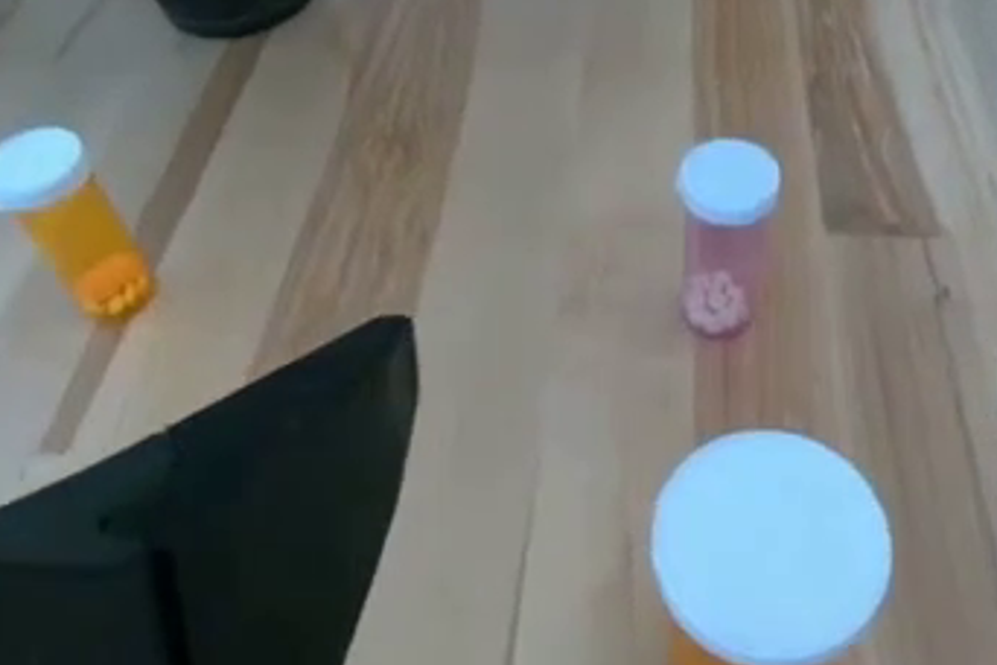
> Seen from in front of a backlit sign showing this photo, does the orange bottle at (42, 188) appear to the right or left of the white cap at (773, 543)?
left
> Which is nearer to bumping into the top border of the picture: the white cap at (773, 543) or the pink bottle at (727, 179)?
the pink bottle
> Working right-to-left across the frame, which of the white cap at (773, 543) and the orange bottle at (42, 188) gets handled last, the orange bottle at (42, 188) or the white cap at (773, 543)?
the orange bottle
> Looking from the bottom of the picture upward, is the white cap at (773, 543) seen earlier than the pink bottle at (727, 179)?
yes
